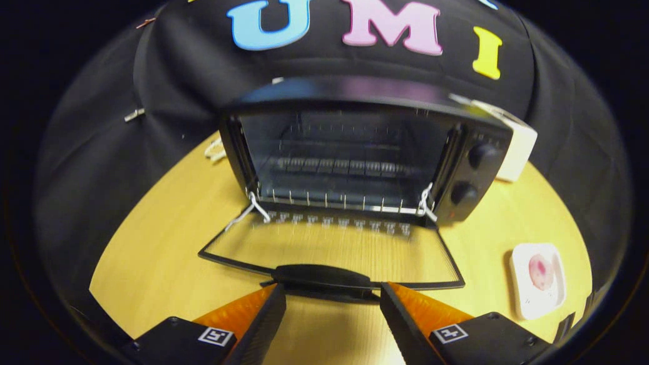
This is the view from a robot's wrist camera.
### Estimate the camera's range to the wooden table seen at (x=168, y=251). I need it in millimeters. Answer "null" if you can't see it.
~253 millimetres

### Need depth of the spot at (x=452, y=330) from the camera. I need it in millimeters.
~51 millimetres

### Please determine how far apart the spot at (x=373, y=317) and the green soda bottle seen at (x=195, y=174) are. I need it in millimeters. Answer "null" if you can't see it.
null

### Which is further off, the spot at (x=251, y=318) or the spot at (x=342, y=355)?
the spot at (x=342, y=355)

